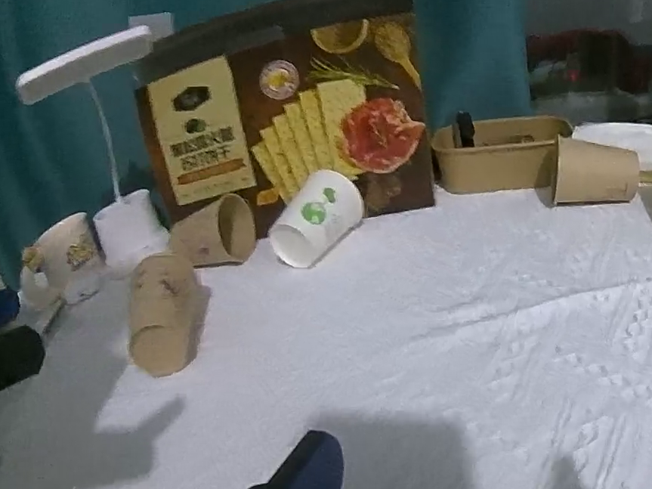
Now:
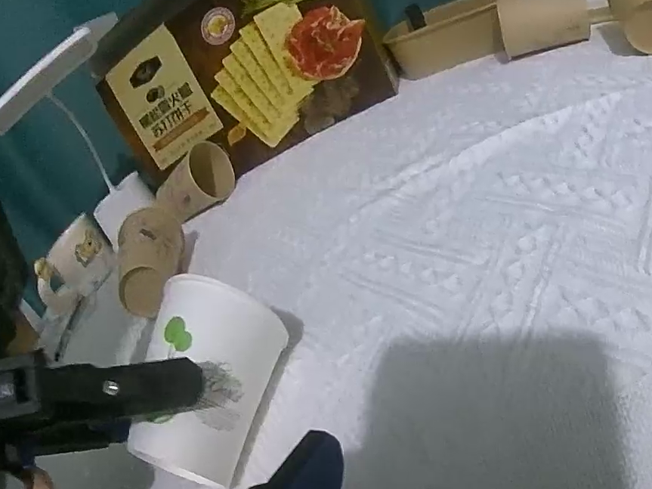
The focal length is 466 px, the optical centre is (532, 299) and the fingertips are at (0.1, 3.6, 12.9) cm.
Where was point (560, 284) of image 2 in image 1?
[620, 476]
